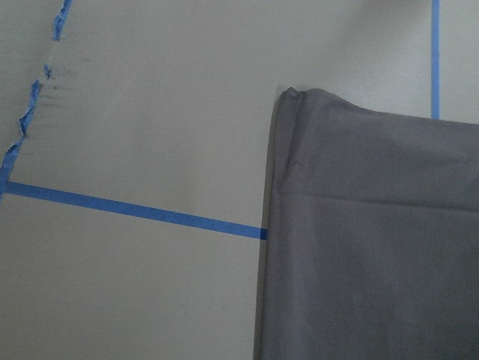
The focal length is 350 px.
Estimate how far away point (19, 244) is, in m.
0.28
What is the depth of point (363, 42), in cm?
39.0
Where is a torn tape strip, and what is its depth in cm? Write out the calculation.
Location: (73, 199)
Endpoints: (6, 187), (266, 234)
Apparent size = sqrt((266 - 6)^2 + (234 - 187)^2) = 264 px
Physical size ≈ 22.7 cm
Distance = focal length * physical size / apparent size = 350 * 22.7 / 264 = 30.1 cm
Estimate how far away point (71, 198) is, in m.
0.30
